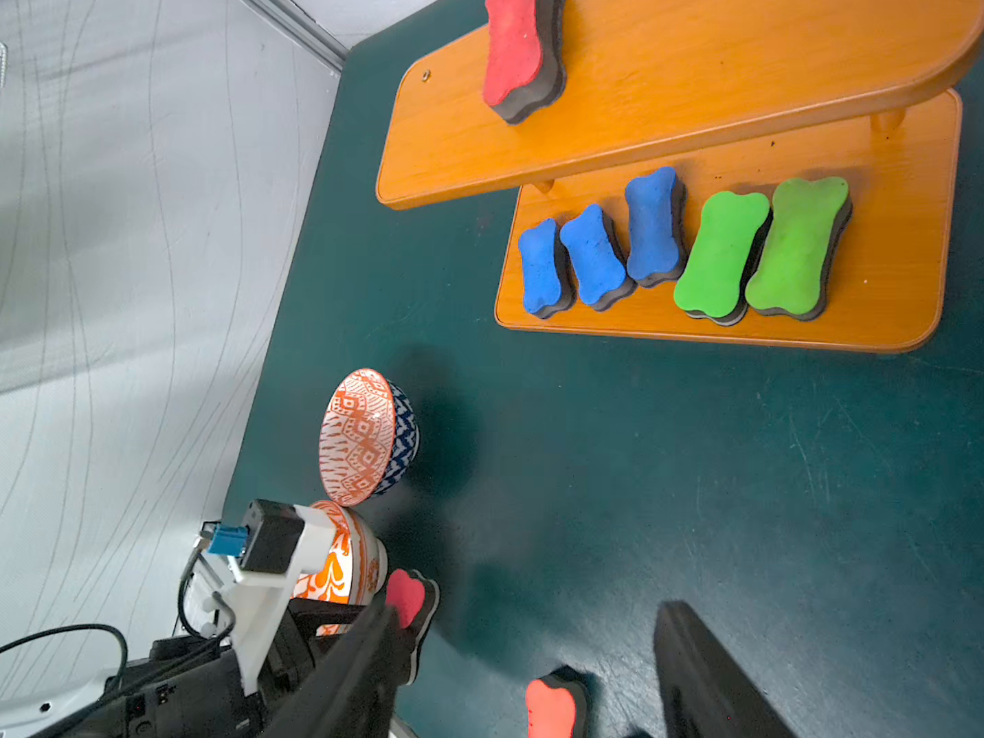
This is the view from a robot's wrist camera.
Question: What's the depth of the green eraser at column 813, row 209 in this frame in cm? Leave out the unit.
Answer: 25.2

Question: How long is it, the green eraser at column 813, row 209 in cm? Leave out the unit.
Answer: 7.2

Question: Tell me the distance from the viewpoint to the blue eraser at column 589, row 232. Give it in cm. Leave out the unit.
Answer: 33.8

